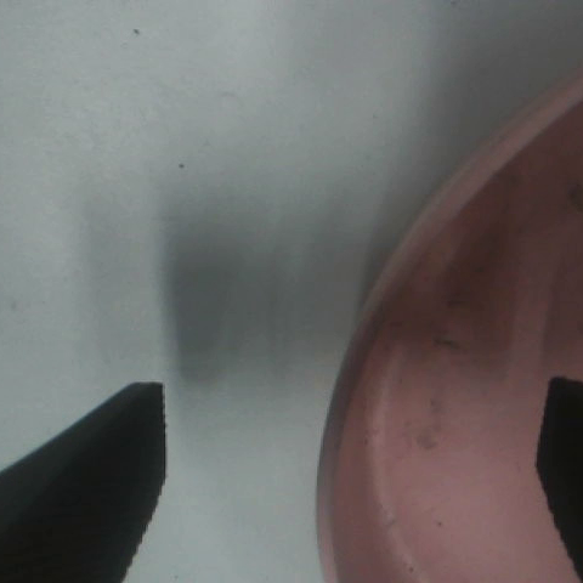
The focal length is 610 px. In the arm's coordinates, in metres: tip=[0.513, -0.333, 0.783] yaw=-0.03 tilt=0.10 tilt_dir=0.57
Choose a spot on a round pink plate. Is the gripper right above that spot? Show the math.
Round pink plate: at (536, 305)
Spot straight below the gripper: (354, 426)
Gap right in the image ≈ 0.035 m
Gap up in the image ≈ 0.024 m
Image right, in the arm's axes = (cos(yaw), sin(yaw)) = (cos(-0.03), sin(-0.03)) = (1.000, -0.030)
Image up, in the arm's axes = (-sin(yaw), cos(yaw)) = (0.030, 1.000)
Move = gap right * image right + gap up * image up = 0.035 * (1.000, -0.030) + 0.024 * (0.030, 1.000) = (0.036, 0.023) m
New position = tip + move = (0.513, -0.333) + (0.036, 0.023) = (0.549, -0.310) m
Distance to move = sqrt(0.036^2 + 0.023^2) = 0.043 m
Lined up (within 0.02 m)? 0.043 >= 0.02, so no
